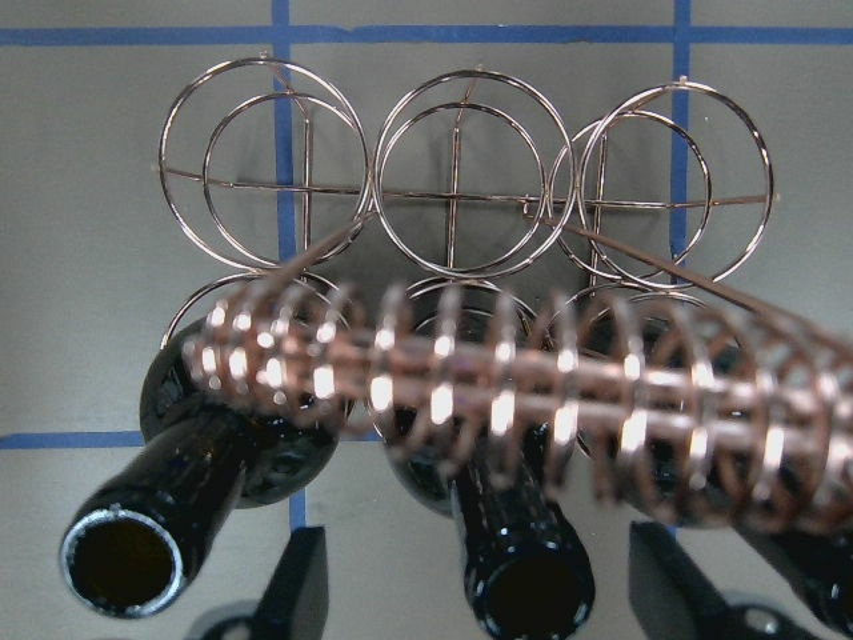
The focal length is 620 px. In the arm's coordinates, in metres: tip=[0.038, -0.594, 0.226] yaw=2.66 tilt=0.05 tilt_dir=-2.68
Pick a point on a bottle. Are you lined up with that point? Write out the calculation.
Bottle: pixel (137, 540)
Going straight down, the gripper lands at: (475, 547)
Gap right in the image ≈ -0.073 m
Gap up in the image ≈ 0.016 m
Image right, in the arm's axes = (cos(yaw), sin(yaw)) = (cos(2.66), sin(2.66)) = (-0.886, 0.463)
Image up, in the arm's axes = (-sin(yaw), cos(yaw)) = (-0.463, -0.886)
Move = gap right × image right + gap up × image up = -0.073 × (-0.886, 0.463) + 0.016 × (-0.463, -0.886) = (0.057, -0.048) m
Goal = tip + move = (0.038, -0.594) + (0.057, -0.048) = (0.095, -0.642) m
Length of the move = √(0.057² + (-0.048)²) = 0.075 m
Lined up (within 0.02 m)? 0.075 ≥ 0.02, so no
